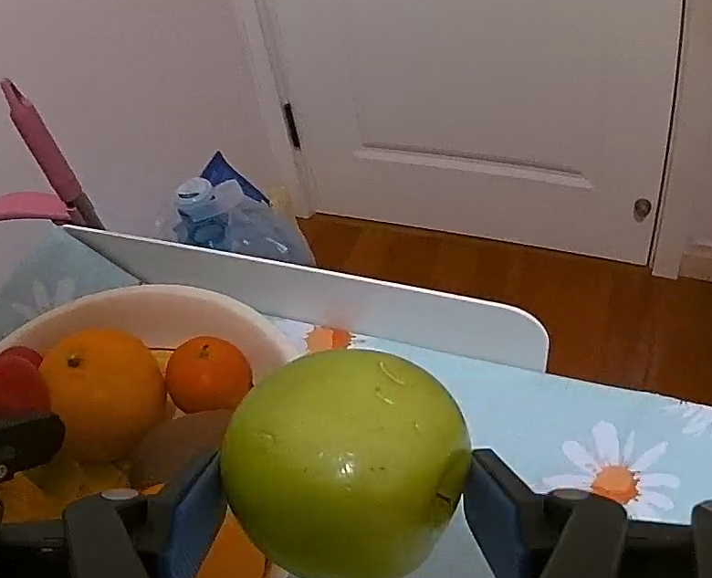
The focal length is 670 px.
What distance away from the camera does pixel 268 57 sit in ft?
4.354

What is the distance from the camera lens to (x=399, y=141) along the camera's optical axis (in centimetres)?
137.3

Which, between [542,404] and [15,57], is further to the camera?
[15,57]

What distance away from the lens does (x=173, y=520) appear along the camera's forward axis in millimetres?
97

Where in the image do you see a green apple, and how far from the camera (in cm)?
(342, 464), 11.2 cm

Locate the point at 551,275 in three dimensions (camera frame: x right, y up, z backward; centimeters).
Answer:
(41.0, 3.0, -138.8)

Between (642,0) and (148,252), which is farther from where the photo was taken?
(642,0)

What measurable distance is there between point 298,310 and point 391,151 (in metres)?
1.113

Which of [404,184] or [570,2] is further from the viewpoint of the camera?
[404,184]

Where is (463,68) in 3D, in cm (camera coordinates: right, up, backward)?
(19.6, 40.3, -118.9)

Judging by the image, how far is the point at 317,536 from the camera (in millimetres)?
113

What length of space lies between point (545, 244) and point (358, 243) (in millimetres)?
416

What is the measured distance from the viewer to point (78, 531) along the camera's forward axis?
0.268 ft

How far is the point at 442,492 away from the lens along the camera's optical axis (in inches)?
4.69

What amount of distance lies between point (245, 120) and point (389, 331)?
1.162 m

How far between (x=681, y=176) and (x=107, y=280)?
3.633 feet

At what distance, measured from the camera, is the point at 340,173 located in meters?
1.498

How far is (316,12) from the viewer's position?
1211mm
